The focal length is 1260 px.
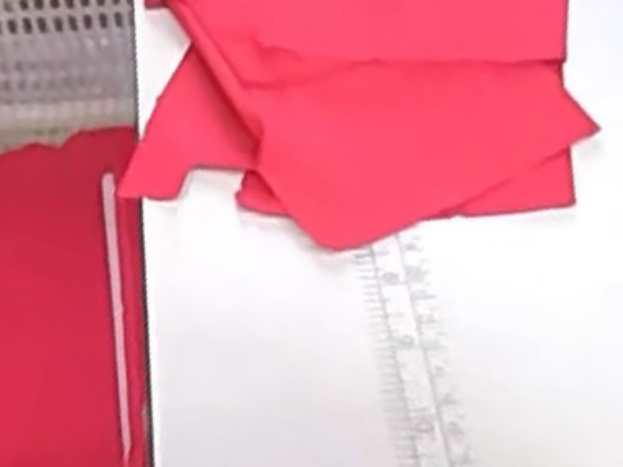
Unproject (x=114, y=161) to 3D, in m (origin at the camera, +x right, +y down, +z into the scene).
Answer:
(-0.116, -0.042, 0.736)

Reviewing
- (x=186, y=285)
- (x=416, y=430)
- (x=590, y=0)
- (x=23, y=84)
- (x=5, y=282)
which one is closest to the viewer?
(x=416, y=430)

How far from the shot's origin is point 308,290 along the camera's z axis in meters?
0.389

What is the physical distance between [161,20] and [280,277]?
13.7 centimetres

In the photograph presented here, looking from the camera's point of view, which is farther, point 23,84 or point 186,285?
point 23,84

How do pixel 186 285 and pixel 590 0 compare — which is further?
pixel 590 0

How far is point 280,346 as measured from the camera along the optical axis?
0.374 m

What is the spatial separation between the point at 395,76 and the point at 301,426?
0.152 metres

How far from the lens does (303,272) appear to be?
0.395 metres

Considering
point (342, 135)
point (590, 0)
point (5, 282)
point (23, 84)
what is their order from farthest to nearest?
point (23, 84) → point (5, 282) → point (590, 0) → point (342, 135)

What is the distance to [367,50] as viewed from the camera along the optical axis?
0.460m

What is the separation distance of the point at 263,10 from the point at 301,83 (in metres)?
0.043

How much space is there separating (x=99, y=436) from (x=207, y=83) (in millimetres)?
215

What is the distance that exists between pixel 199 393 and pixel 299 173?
0.091 m

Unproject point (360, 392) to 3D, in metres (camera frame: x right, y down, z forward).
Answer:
(0.014, 0.045, 0.361)

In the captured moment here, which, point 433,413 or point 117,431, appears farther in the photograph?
point 117,431

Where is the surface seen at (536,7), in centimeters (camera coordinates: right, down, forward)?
(8.3, -8.4, 47.4)

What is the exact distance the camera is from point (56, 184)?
0.731 meters

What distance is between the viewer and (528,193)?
41.6 centimetres

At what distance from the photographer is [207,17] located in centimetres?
46.9

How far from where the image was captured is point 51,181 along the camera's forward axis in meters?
0.736

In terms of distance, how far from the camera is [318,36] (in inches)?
18.23

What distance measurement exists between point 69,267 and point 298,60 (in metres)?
0.283
